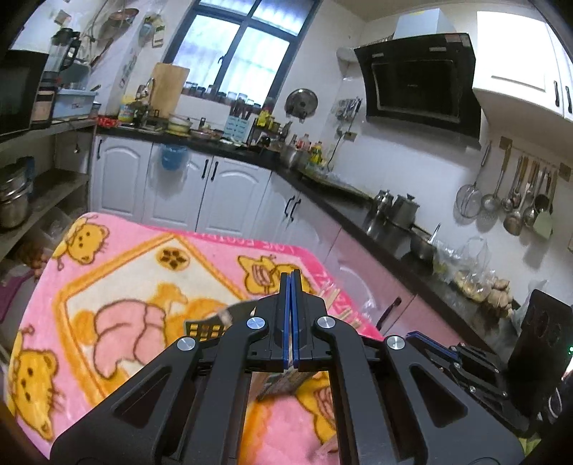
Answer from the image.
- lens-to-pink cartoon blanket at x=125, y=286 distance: 34.8 cm
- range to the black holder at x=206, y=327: 24.1 cm
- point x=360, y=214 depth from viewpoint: 90.4 cm
